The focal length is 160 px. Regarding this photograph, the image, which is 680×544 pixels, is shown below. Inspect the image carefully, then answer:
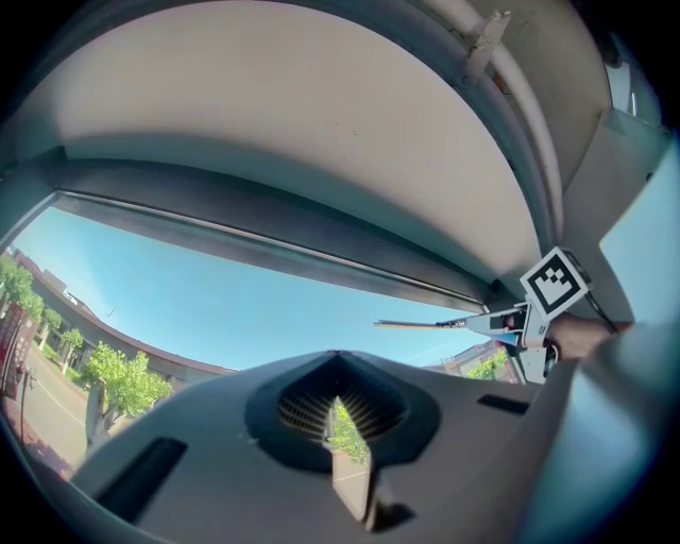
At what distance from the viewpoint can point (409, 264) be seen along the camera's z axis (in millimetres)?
376

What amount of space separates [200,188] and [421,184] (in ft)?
1.330

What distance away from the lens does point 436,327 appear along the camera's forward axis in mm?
263

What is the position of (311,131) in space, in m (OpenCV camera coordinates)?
(-0.041, -0.215, 0.194)

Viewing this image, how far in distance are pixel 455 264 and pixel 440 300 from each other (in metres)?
0.128

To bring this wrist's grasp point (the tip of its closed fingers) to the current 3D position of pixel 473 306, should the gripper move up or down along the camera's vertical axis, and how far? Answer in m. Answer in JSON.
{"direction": "down", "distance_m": 0.093}

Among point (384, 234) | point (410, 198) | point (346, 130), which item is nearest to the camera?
point (346, 130)

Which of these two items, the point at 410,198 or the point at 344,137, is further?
the point at 410,198

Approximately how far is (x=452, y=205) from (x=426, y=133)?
170 mm

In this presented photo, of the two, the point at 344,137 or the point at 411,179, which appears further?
the point at 411,179

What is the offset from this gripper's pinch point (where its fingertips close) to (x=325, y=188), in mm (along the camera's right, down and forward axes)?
(-32, -204, 155)

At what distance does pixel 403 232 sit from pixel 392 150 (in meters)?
0.180

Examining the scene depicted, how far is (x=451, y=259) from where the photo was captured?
432mm

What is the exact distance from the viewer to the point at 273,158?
0.713 ft

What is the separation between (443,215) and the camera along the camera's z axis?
1.043 ft

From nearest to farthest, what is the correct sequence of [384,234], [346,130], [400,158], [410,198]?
[346,130], [400,158], [410,198], [384,234]

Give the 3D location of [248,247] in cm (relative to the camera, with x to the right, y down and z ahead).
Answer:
(-16.6, -4.7, 26.7)

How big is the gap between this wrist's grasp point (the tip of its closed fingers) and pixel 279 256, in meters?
0.236

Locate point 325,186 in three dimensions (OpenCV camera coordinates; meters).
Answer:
(-0.024, -0.153, 0.263)

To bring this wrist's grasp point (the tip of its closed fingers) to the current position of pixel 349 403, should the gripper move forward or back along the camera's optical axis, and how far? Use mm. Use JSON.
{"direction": "back", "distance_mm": 22}

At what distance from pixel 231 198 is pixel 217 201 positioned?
0.025 metres

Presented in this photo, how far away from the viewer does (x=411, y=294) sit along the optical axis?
43.4 centimetres

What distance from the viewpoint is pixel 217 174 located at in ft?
0.705

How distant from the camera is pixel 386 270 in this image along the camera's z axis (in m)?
0.355

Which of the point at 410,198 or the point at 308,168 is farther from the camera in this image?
the point at 410,198

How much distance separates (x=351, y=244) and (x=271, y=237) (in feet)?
0.500

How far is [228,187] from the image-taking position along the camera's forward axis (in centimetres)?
22.6
